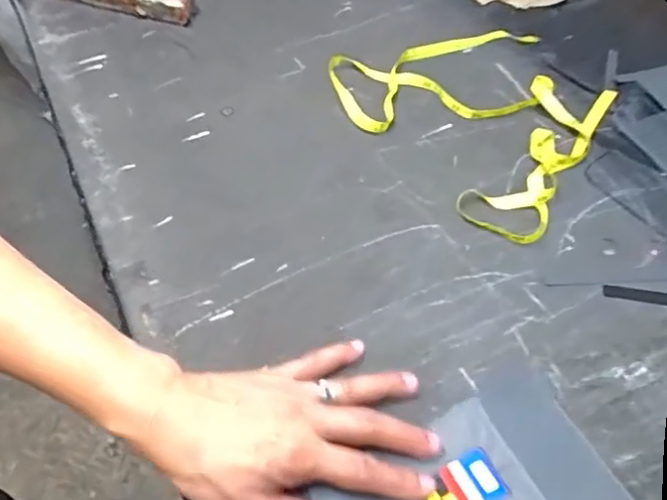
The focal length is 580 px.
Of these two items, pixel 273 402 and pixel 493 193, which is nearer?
pixel 273 402

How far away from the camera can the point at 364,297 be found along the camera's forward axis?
1.513ft

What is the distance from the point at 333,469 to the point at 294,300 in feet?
0.49

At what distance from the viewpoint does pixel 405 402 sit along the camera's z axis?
1.313 feet

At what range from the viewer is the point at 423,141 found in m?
0.58

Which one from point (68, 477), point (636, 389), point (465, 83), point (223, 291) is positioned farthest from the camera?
point (68, 477)

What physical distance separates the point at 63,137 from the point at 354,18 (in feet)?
1.29

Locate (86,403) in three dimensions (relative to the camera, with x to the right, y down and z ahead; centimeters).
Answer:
(-14.0, 8.7, 32.9)

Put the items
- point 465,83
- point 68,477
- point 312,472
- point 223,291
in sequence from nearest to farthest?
1. point 312,472
2. point 223,291
3. point 465,83
4. point 68,477

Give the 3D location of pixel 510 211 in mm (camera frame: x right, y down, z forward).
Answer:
(158, -34, 517)

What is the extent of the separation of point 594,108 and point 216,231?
1.333 feet

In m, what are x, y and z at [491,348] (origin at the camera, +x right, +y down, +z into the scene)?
(0.118, 0.074, 0.432)

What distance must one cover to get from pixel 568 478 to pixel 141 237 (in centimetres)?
37.4

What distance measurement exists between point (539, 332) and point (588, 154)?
21.8 cm

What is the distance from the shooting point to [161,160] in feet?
1.86

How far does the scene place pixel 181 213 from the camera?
525 millimetres

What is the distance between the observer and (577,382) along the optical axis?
0.41m

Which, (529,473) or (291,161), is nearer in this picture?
(529,473)

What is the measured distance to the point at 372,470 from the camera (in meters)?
0.35

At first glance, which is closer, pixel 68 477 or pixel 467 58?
pixel 467 58

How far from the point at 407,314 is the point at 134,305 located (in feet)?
0.70

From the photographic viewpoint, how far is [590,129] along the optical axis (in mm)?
581

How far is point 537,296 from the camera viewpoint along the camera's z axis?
18.22 inches
